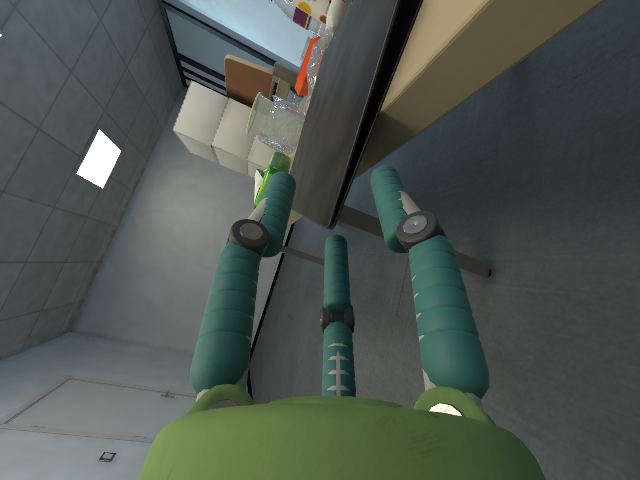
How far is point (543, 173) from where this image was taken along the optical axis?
778 millimetres

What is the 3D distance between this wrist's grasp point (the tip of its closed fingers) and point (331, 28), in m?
0.54

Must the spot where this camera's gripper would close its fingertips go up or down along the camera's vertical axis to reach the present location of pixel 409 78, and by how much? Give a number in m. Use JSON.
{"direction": "up", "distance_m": 0.053}

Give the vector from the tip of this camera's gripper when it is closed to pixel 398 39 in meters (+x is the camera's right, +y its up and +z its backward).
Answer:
(0.033, 0.090, 0.003)

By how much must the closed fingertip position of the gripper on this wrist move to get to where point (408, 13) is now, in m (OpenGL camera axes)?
(0.037, 0.102, 0.004)

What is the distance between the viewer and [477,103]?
1.16 metres

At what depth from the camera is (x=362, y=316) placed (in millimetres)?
1478

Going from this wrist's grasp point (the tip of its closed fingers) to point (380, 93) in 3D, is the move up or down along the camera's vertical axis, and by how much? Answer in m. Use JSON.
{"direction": "up", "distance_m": 0.061}

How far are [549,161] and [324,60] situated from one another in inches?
32.47

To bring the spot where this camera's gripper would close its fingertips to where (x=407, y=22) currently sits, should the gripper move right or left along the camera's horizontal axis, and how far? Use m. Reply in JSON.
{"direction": "right", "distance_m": 0.036}

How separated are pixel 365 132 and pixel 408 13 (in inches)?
2.50

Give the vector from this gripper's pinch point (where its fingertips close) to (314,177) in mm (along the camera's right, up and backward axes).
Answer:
(-12, 37, -65)

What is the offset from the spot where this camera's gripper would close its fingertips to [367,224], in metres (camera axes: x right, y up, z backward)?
(0.125, 0.031, -0.563)

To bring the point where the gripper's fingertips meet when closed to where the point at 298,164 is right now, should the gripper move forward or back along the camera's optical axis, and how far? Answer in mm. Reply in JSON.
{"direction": "forward", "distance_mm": 196}

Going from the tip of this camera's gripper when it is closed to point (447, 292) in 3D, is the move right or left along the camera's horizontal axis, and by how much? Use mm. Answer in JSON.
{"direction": "right", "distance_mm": 26}

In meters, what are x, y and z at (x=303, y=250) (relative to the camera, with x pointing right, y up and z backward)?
(-0.229, -0.146, -3.452)

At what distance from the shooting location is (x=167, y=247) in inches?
164.82

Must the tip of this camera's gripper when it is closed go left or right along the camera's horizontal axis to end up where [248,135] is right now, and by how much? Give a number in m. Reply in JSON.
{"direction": "left", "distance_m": 0.309}

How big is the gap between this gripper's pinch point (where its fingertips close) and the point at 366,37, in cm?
11.3
